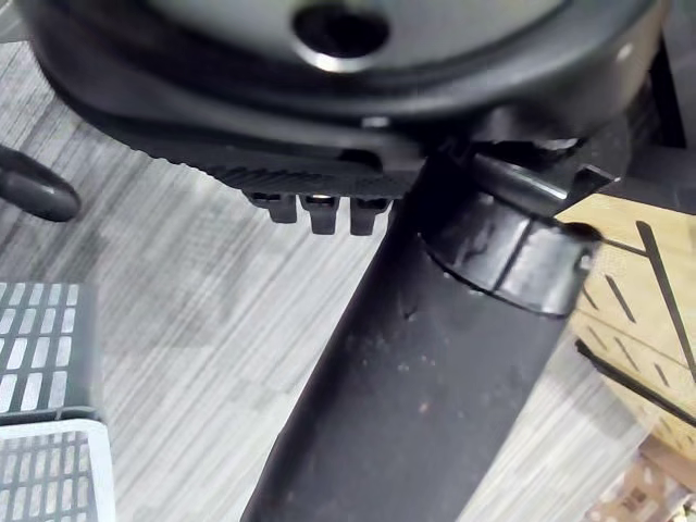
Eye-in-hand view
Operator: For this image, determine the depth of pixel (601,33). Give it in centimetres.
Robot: 3.9 cm
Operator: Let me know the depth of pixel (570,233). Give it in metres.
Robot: 0.060 m
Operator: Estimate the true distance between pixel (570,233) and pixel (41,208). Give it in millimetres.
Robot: 690 mm
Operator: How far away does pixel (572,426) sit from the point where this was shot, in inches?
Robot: 48.1 in
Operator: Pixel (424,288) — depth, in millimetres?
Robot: 64 mm
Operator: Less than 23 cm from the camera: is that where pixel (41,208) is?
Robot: no
